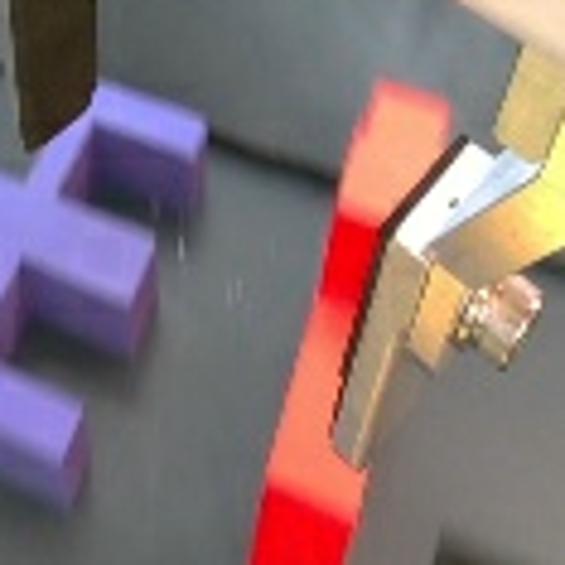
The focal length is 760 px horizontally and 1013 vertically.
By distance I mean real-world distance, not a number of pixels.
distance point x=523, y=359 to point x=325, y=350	13.4 cm
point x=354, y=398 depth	14.0 cm
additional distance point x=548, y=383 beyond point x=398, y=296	23.4 cm
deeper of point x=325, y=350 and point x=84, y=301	point x=84, y=301
